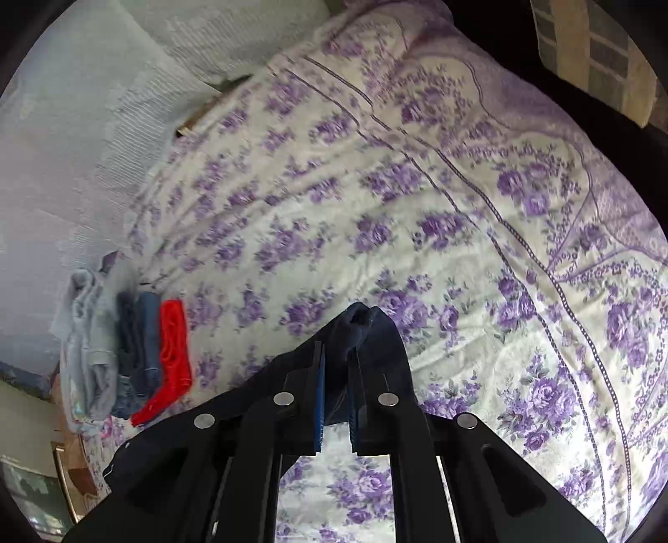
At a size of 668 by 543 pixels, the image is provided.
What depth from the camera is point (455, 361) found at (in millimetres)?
179

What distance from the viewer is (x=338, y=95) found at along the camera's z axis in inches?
10.77

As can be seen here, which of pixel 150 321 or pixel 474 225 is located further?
pixel 150 321

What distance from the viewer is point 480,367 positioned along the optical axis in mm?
169

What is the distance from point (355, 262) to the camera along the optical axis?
0.821 feet

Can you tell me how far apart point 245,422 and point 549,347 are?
0.697ft

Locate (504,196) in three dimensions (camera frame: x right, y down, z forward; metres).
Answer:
(0.170, -0.088, 0.205)

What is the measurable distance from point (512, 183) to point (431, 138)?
11.9cm

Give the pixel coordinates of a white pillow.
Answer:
(84,125)

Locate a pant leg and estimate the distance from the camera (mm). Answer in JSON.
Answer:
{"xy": [359, 322], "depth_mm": 143}

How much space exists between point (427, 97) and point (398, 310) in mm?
291

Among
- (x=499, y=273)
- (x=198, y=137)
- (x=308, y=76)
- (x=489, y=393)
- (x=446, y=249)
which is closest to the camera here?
(x=489, y=393)

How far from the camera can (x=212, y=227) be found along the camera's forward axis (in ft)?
1.147

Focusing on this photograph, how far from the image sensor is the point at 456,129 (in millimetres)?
256

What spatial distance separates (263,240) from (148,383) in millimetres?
248

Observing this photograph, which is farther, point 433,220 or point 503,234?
point 433,220

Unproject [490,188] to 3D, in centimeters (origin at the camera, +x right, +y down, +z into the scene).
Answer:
(15.9, -9.9, 21.5)

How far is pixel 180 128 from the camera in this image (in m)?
0.341

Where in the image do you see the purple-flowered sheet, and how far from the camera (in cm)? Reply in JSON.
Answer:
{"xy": [459, 209], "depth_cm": 22.3}

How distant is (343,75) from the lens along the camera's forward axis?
10.18 inches
